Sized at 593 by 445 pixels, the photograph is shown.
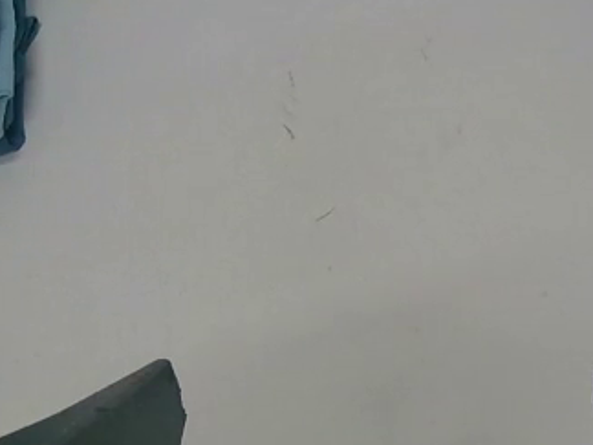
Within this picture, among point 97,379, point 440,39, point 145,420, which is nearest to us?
point 145,420

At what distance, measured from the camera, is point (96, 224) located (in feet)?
1.52

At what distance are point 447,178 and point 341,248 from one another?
74 mm

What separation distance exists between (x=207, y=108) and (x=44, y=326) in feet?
0.57

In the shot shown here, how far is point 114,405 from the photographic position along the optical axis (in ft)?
0.39

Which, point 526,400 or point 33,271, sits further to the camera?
point 33,271

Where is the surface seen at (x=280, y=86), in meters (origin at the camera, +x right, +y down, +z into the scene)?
(-0.008, -0.089, 0.489)

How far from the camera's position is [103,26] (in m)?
0.57

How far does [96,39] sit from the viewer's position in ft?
1.85

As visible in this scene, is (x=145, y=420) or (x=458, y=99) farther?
(x=458, y=99)

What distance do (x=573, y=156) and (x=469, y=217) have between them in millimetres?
72

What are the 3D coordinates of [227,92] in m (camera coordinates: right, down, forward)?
(-0.044, -0.086, 0.498)

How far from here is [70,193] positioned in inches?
19.06

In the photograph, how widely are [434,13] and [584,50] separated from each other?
10.6 cm

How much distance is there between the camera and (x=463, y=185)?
15.97 inches

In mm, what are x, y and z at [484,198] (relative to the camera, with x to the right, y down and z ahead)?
(107, -13, 398)

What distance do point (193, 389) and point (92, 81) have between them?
0.26 meters

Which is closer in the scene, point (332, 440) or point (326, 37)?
point (332, 440)

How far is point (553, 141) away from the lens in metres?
0.41

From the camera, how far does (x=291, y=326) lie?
385 millimetres

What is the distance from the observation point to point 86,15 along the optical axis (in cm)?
57.9

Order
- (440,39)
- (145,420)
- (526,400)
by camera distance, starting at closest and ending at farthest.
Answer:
1. (145,420)
2. (526,400)
3. (440,39)

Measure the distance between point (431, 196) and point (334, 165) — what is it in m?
0.07
